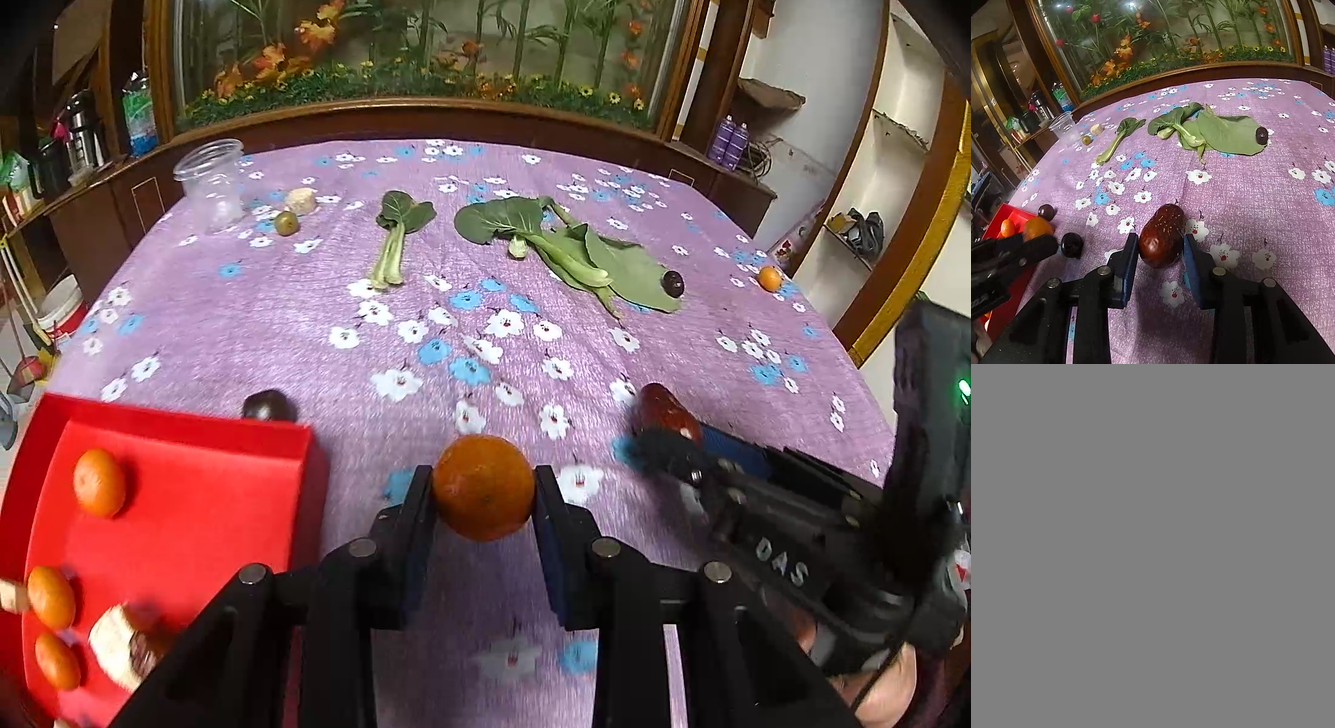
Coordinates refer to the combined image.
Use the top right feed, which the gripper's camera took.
sensor-to-dark red date at (1161, 229) distance: 110 millimeters.
viewer distance to the orange at (1037, 227): 119 millimeters.
lens-to-dark plum at (1072, 244) distance: 156 millimeters.
the surface at (1248, 138) z-depth: 207 millimeters.
depth reading for the surface at (1218, 232): 133 millimeters.
foreground pick, the surface at (1023, 134) vs the surface at (1065, 138): The surface at (1065, 138).
